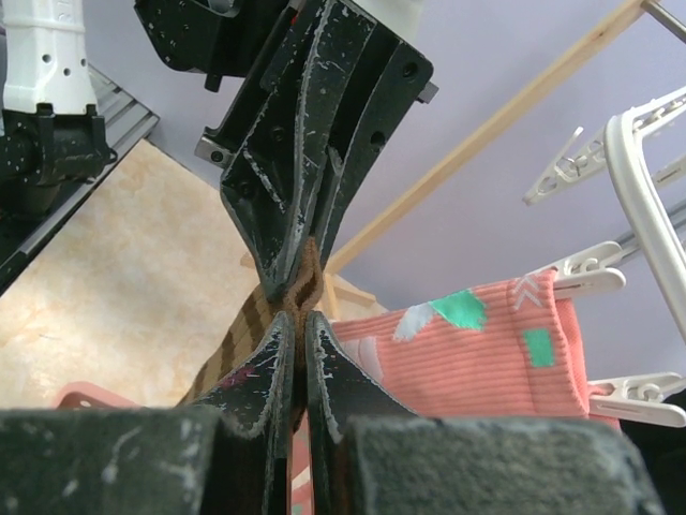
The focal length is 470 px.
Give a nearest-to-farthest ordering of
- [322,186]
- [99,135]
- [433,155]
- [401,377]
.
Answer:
[322,186], [401,377], [99,135], [433,155]

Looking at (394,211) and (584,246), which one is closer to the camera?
(394,211)

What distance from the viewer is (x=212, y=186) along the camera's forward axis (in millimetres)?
793

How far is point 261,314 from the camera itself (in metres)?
0.176

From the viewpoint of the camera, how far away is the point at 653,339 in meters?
0.741

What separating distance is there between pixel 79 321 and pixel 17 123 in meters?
0.203

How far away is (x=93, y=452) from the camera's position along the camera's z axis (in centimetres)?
3.0

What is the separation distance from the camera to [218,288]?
0.635m

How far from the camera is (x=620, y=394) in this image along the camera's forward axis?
0.262 m

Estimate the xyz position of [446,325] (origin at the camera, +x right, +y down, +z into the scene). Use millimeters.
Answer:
(66, 44, 303)

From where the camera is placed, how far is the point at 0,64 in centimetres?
58.1

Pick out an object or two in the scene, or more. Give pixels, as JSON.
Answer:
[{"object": "brown-cream striped sock", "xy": [247, 327]}]

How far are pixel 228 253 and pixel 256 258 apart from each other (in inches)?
20.45

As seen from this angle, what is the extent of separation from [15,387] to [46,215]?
200 mm

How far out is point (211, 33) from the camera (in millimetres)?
273

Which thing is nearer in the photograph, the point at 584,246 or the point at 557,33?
the point at 557,33

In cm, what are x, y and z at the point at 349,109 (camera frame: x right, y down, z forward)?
(0.3, -6.1, 19.3)
